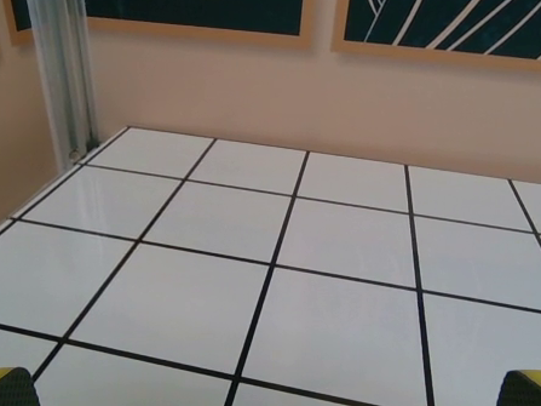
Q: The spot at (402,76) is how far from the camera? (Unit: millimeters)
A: 460 mm
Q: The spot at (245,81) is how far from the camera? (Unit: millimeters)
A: 488 mm
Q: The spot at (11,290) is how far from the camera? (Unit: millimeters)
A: 294 mm
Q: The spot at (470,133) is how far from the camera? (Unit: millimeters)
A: 475 mm
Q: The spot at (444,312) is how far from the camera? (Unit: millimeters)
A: 303 mm
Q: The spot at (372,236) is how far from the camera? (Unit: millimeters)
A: 372 mm
